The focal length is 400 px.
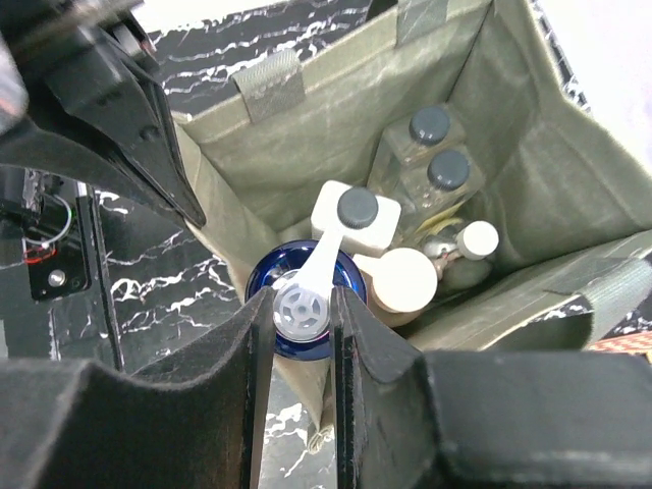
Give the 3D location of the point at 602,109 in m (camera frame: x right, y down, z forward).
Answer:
(0.397, -0.199, 0.569)

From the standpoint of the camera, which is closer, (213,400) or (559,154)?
(213,400)

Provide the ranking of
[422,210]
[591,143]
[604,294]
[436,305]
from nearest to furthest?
[604,294] → [591,143] → [422,210] → [436,305]

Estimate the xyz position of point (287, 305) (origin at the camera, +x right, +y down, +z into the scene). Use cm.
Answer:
(-1.3, 1.9, 13.2)

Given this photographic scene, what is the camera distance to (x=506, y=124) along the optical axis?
32.5 cm

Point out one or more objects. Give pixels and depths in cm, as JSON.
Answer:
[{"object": "beige bottle", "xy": [404, 280], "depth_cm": 29.8}, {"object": "white grey-capped bottle", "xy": [357, 216], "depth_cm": 34.1}]

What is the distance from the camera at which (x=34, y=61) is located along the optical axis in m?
0.116

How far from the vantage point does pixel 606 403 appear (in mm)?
32

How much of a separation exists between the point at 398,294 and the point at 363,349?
8.54 inches

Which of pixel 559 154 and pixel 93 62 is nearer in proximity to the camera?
pixel 93 62

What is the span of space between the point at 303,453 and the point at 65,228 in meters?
0.401

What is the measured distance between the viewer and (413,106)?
1.226 ft

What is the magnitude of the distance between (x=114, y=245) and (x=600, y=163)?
0.519 m

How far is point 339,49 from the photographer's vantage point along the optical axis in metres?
0.259

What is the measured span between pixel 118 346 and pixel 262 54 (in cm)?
44.6

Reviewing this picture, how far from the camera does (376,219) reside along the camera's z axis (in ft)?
1.162

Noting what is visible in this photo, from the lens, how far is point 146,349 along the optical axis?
48.1 centimetres

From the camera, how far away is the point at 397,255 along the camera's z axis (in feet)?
0.997
